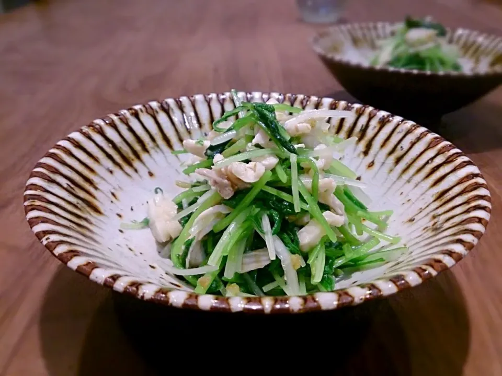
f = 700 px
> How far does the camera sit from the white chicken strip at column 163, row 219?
26.4 cm
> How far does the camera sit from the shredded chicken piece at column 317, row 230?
24.1 cm
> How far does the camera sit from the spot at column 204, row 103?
31.0 cm
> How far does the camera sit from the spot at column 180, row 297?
19.2 cm
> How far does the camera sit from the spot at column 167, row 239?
26.3 cm
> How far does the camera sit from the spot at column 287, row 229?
24.7 cm
